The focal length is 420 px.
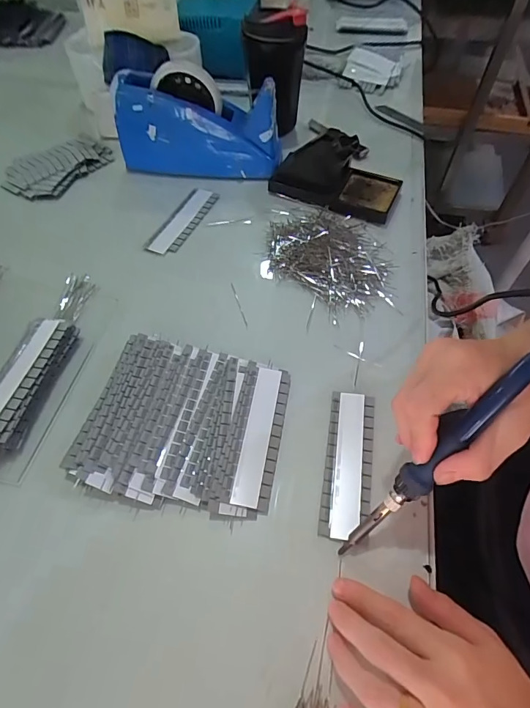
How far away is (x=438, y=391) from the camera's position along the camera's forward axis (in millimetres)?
251

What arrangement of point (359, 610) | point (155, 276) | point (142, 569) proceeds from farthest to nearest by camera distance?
point (155, 276)
point (142, 569)
point (359, 610)

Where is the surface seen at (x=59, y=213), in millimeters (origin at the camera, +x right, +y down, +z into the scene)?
(-257, -175, 520)

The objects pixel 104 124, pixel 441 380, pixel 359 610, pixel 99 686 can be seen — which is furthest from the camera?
pixel 104 124

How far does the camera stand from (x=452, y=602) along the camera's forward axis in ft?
0.930

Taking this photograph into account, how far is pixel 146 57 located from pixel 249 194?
0.218m

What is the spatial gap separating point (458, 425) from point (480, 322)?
2.274 feet

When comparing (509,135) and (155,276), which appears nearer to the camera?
(155,276)

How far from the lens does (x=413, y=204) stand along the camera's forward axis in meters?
0.547

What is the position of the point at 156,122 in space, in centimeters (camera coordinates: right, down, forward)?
(-13.4, -28.6, 51.4)

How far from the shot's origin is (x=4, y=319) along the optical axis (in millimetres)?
446

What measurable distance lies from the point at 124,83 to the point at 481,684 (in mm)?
656

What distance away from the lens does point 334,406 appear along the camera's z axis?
380 millimetres

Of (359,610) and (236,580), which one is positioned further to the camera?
(236,580)

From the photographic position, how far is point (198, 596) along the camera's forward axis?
368 mm

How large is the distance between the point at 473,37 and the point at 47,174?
1.470 meters

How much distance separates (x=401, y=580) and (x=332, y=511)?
6.7cm

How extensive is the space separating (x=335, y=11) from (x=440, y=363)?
899 millimetres

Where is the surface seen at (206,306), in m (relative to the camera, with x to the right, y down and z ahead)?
(-0.064, -0.051, 0.452)

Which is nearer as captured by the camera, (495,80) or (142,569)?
(142,569)

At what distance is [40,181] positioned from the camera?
555mm

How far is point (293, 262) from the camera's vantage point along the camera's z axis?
47.2 cm

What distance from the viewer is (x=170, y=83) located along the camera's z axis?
1.628 feet
